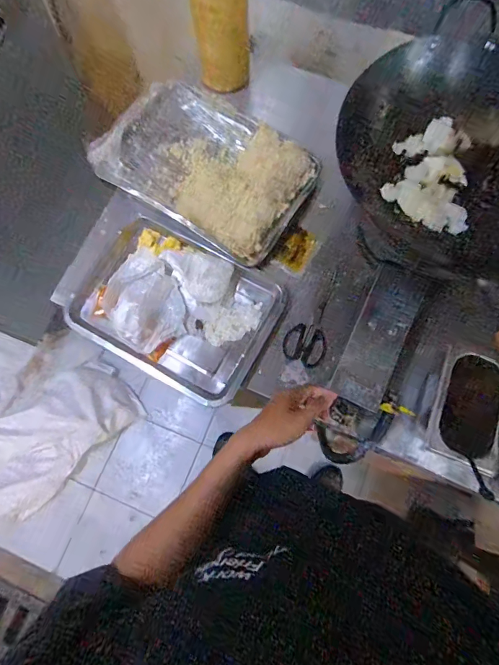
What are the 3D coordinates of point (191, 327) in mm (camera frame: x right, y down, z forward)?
(-108, -10, 748)

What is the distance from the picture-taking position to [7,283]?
1336 mm

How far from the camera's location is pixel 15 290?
1.36 m

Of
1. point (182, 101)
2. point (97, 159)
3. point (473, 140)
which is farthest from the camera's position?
point (182, 101)

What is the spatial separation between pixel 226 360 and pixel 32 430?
1046 mm

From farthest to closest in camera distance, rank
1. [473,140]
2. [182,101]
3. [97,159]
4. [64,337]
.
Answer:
[64,337] > [182,101] > [97,159] > [473,140]

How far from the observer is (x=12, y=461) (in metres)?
1.36

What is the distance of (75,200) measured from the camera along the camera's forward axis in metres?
1.36

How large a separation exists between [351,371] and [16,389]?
4.373 ft

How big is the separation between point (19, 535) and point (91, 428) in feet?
1.53

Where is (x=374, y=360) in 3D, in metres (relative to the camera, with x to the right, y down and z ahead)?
(0.203, 0.046, 0.652)

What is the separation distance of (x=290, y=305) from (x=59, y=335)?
3.494ft

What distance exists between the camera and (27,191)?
1.27 metres

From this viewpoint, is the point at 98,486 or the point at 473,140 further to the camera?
the point at 98,486

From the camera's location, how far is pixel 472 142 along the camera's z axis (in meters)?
0.66

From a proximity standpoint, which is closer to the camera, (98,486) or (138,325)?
(138,325)

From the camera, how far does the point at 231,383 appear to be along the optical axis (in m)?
0.71

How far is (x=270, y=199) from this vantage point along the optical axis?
762 mm

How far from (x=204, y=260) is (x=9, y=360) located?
3.937ft

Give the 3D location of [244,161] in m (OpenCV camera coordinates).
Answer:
(-0.011, -0.341, 0.801)

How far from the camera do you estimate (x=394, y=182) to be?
2.130 ft

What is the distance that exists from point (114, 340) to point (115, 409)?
2.997 ft
